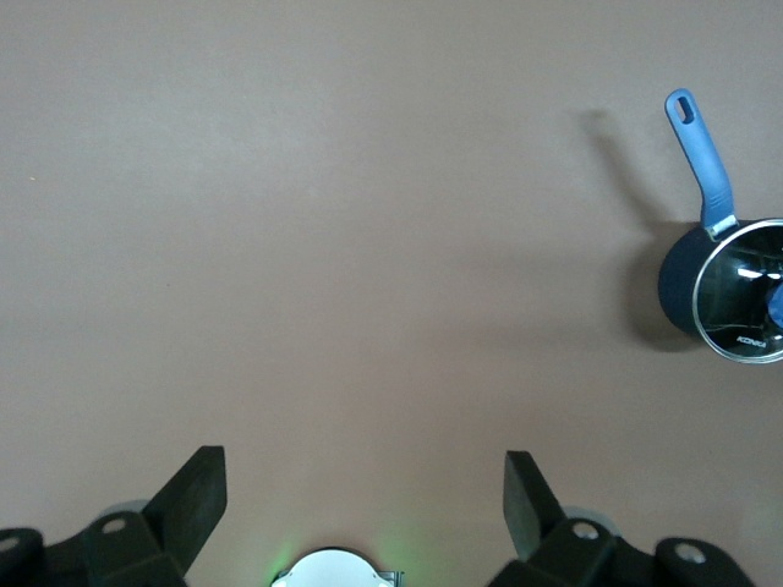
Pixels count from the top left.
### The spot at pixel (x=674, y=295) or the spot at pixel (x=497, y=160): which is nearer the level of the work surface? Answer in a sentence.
It's the spot at pixel (x=497, y=160).

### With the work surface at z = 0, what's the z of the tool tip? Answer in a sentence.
The drop is 18.4 in.

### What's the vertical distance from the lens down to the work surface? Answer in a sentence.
The camera is at 24.2 in.

